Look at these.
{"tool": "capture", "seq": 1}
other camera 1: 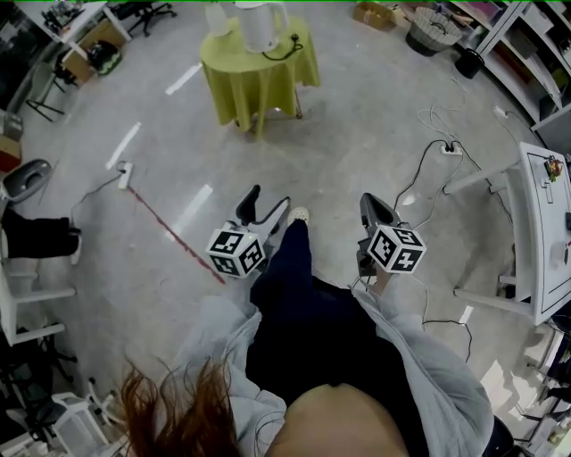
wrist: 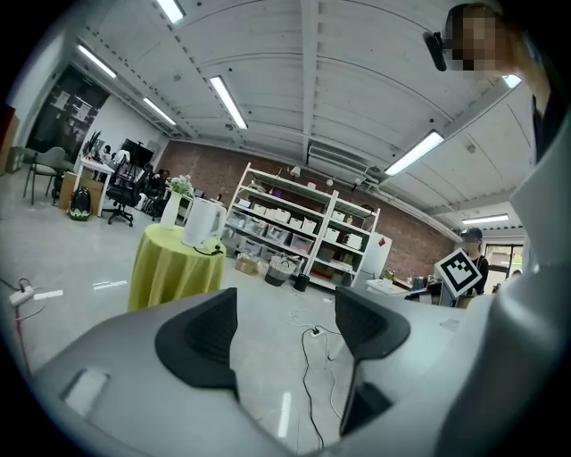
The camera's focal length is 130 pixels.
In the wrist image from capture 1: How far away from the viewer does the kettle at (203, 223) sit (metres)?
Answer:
around 0.62 metres
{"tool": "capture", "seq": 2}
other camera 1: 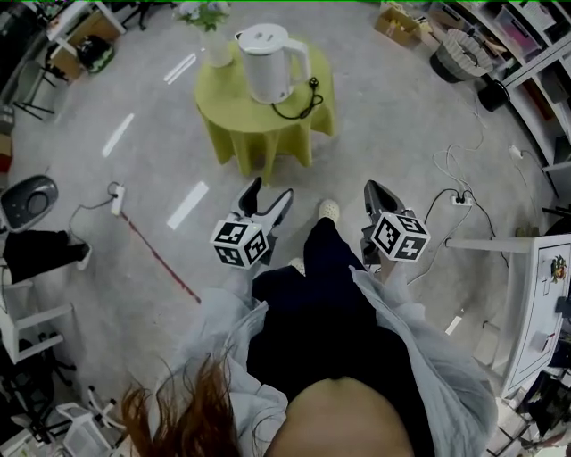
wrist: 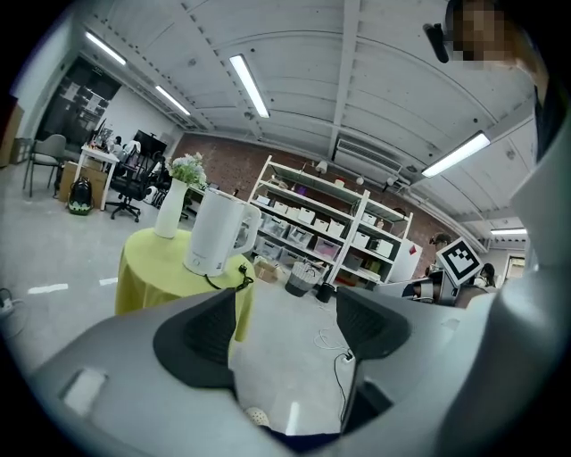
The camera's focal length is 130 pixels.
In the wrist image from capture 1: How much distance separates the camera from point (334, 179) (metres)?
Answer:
around 3.07 metres
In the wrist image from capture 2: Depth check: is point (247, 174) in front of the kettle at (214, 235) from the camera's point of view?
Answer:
no
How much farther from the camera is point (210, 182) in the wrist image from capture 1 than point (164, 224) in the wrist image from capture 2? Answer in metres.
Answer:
3.07 metres
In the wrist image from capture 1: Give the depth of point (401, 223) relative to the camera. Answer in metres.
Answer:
around 2.94 metres
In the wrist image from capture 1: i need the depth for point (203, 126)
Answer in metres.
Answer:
around 3.12 metres
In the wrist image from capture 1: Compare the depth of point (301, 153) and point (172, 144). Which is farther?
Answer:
point (172, 144)
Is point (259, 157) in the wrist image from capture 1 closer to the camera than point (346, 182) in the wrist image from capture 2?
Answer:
no
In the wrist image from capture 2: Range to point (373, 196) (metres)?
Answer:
around 2.65 metres
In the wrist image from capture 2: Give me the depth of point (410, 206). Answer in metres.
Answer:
around 2.48 metres
